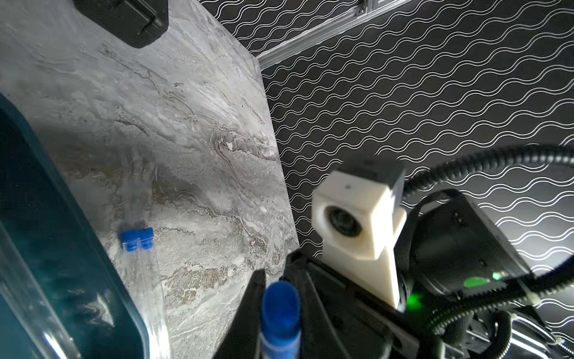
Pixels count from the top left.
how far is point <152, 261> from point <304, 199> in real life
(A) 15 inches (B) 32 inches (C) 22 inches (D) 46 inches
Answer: (C) 22 inches
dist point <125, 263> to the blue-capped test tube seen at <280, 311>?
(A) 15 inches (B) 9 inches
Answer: (B) 9 inches
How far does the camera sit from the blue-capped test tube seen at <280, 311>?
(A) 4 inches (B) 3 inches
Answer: (B) 3 inches
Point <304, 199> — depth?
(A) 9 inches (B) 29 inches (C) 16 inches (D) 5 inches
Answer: (B) 29 inches
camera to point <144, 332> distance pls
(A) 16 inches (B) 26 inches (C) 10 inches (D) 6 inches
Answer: (D) 6 inches
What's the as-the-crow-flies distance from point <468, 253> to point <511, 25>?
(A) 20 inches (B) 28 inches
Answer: (B) 28 inches
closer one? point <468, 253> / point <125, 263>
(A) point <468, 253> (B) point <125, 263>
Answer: (A) point <468, 253>
